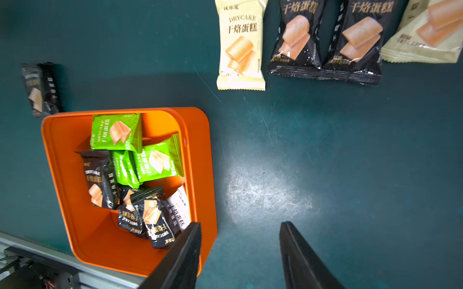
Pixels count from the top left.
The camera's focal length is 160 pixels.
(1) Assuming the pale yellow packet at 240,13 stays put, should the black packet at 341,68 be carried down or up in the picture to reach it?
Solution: up
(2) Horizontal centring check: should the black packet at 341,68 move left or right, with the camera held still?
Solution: left
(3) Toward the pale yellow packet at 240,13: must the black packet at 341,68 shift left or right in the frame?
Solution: left
